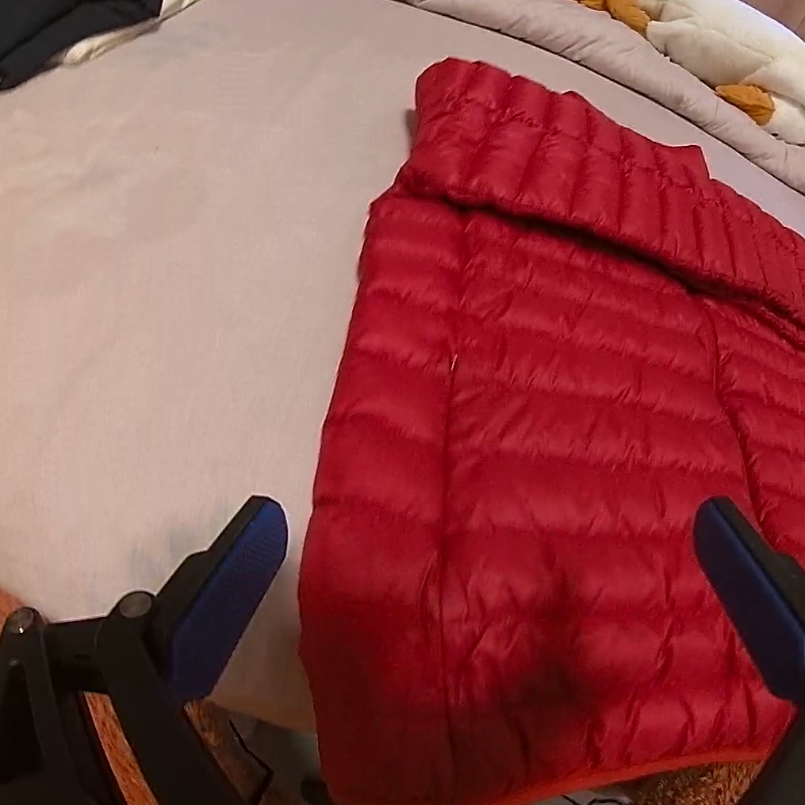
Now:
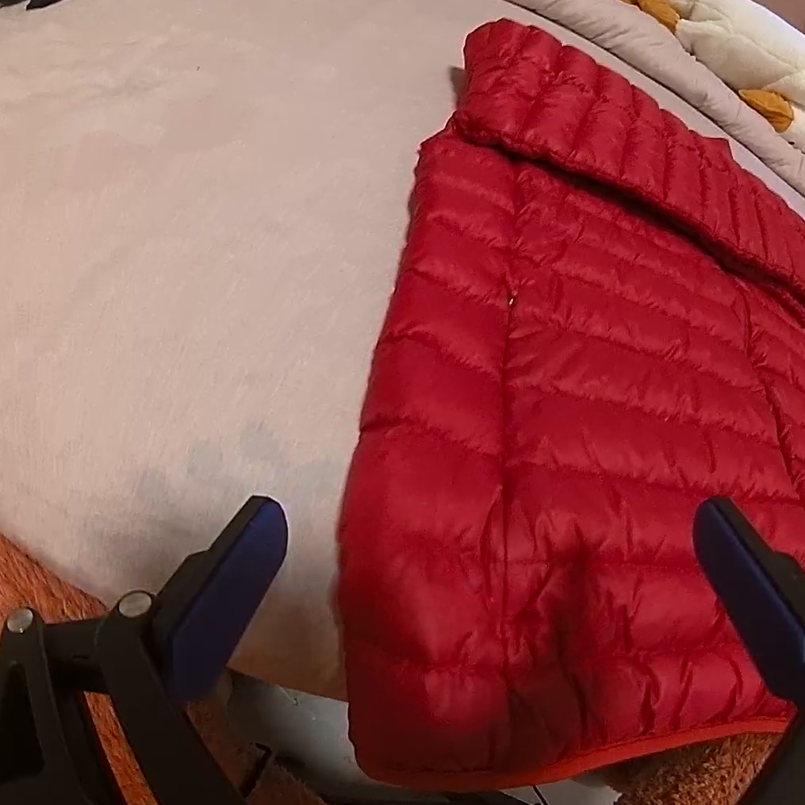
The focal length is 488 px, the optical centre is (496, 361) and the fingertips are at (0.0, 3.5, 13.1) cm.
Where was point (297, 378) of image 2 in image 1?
[256, 460]
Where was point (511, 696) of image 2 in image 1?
[453, 738]
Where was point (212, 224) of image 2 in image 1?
[175, 316]
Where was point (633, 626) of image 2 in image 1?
[573, 674]
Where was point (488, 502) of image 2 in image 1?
[425, 567]
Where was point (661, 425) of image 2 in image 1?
[607, 474]
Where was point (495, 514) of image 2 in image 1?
[432, 578]
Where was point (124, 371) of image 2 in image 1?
[110, 464]
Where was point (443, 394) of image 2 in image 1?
[383, 469]
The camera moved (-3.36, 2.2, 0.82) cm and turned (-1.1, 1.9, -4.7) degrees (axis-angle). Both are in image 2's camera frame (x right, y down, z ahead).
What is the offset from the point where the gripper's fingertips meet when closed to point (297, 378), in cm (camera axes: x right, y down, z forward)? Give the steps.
Same point in image 1: (256, 460)
Lens distortion: too large to triangulate
Estimated depth ~ 16.9 cm
Right of the camera ~ -7.3 cm
Down from the camera ~ 0.6 cm
From the fingertips = (right, down, depth) - fingertips = (-7.3, 0.6, 16.9) - (0.0, 3.5, 13.1) = (-7.3, -2.9, 3.8) cm
Between the fingers? no
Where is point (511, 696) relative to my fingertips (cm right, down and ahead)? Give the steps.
Same point in image 1: (453, 738)
Lens distortion: too large to triangulate
Estimated depth ~ 12.3 cm
Right of the camera ~ 0.5 cm
Down from the camera ~ 10.2 cm
From the fingertips = (right, down, depth) - fingertips = (0.5, 10.2, 12.3) - (0.0, 3.5, 13.1) = (0.5, 6.7, -0.8) cm
Between the fingers? no
